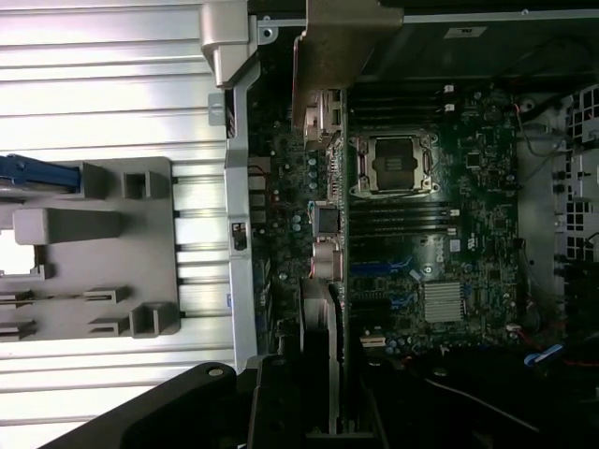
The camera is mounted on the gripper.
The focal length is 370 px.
From the camera's point of view, is point (392, 181) or point (198, 378) farther away?
point (392, 181)
From the camera's point of view, is point (18, 271) or point (228, 166) farther away?
point (18, 271)
I'd like the distance from the camera to point (145, 111). Report lengths in cm. Round it.
43
Give the depth of point (293, 213) relative to the camera. Report lengths in cm. Round it.
41
how far away is point (445, 269) from the camera in this shot
Report lengths in cm. Round it.
42
